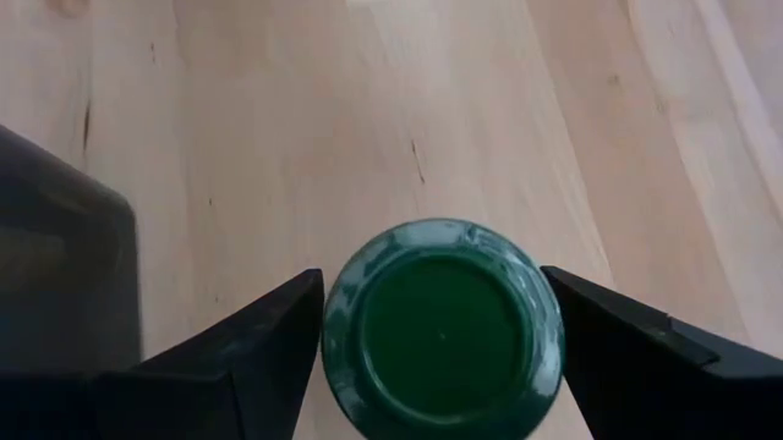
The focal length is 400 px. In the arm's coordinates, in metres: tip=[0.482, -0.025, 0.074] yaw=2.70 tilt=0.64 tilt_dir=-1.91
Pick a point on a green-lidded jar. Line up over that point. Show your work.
Green-lidded jar: pixel (444, 348)
Spot straight below the gripper: (428, 285)
Error right in the picture ≈ 0.001 m
Error up in the picture ≈ -0.015 m
Picture right, in the arm's axes = (cos(yaw), sin(yaw)) = (cos(2.70), sin(2.70)) = (-0.904, 0.427)
Picture up, in the arm's axes = (-sin(yaw), cos(yaw)) = (-0.427, -0.904)
Move = error right × picture right + error up × picture up = 0.001 × (-0.904, 0.427) + (-0.015) × (-0.427, -0.904) = (0.006, 0.014) m
Goal = tip + move = (0.482, -0.025) + (0.006, 0.014) = (0.488, -0.011) m
Distance to move = √(0.006² + 0.014²) = 0.015 m
Lined up already (within 0.02 m)? 0.015 < 0.02, so yes
